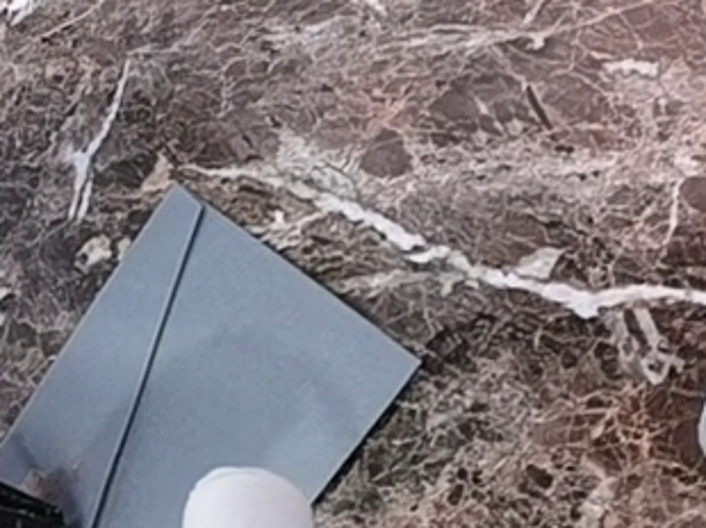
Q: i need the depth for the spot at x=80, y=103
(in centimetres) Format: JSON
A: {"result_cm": 30.2}
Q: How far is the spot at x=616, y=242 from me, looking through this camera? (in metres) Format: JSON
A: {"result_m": 0.207}
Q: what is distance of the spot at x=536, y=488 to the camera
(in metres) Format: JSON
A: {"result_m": 0.192}
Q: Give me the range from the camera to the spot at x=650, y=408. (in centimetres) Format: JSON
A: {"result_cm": 18.9}
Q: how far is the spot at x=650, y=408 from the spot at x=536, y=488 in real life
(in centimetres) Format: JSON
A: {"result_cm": 3.6}
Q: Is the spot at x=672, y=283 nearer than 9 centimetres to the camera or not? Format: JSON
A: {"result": false}
